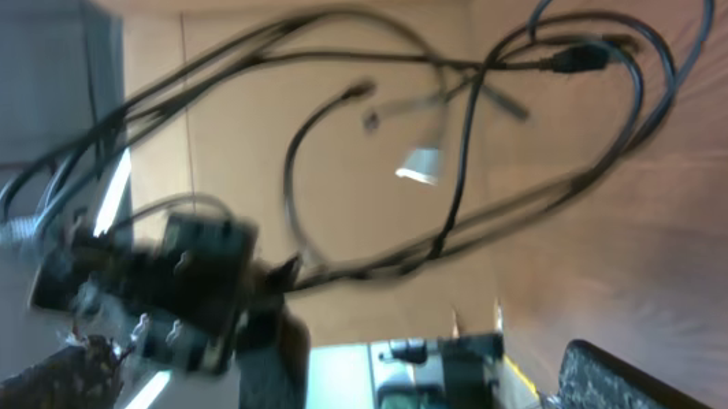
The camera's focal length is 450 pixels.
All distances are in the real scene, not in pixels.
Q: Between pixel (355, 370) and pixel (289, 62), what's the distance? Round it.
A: Roughly 296 cm in a straight line.
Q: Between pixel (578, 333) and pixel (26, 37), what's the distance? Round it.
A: Roughly 423 cm in a straight line.
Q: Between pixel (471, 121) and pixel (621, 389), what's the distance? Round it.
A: Roughly 100 cm in a straight line.
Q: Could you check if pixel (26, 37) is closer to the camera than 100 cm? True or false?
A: False.
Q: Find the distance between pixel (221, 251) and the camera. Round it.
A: About 27 cm.
